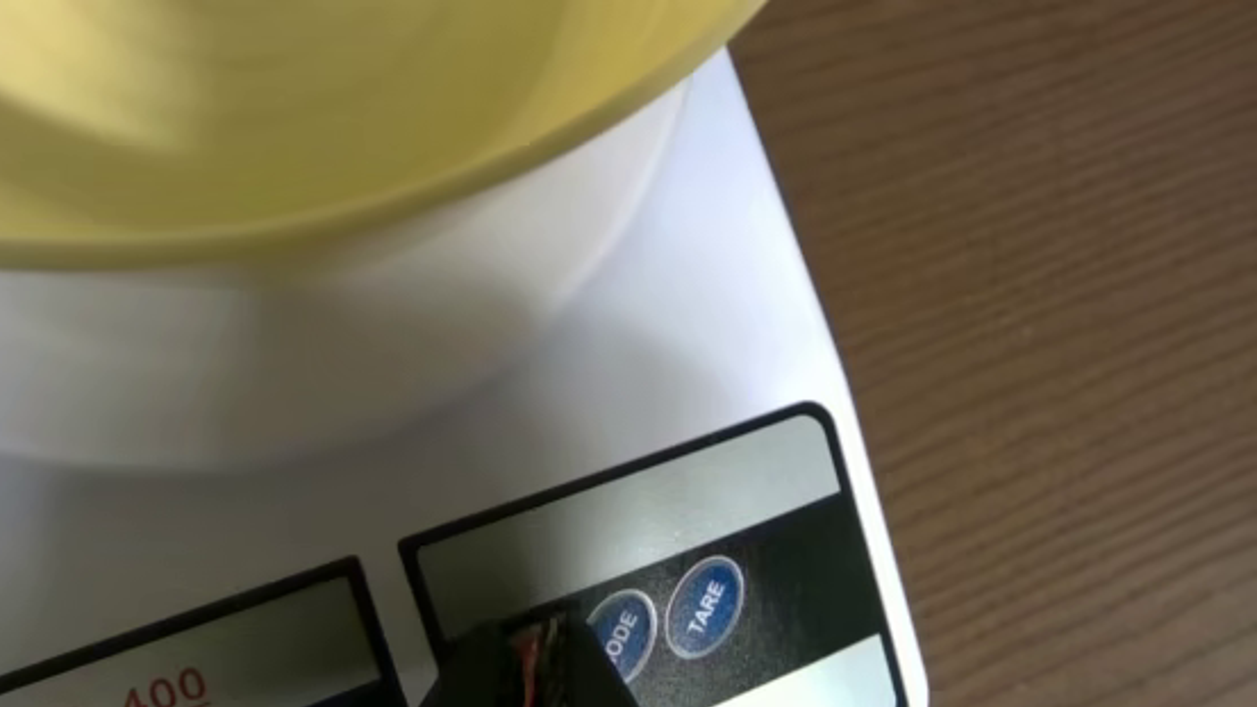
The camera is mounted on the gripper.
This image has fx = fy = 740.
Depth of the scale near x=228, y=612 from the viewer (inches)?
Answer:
About 3.8 in
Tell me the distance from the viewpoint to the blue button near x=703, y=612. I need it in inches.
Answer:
About 4.3 in
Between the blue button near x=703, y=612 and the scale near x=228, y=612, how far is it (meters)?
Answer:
About 0.066 m
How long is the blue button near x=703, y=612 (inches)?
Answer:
About 0.6 in
